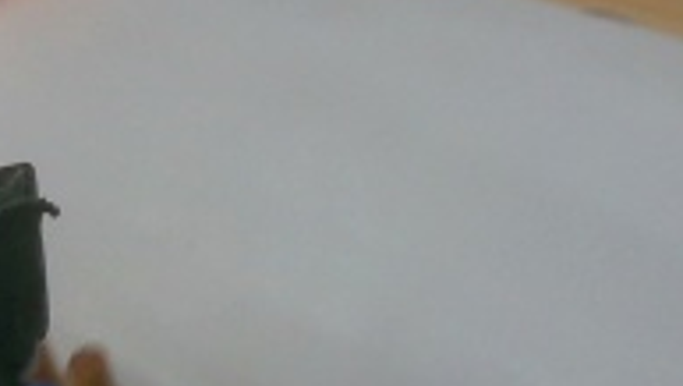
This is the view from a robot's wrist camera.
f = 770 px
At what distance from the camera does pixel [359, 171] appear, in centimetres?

33.9 centimetres

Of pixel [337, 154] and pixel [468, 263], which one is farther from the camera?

pixel [337, 154]

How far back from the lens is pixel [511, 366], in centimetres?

27.0 centimetres

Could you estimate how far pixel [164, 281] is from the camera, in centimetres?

30.0 centimetres

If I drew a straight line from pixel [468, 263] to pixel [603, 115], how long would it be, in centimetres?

11.3 centimetres

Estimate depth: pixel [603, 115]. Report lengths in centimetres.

36.1 centimetres

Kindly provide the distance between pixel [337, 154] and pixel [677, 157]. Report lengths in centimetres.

14.8 centimetres

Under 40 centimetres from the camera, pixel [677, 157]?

yes

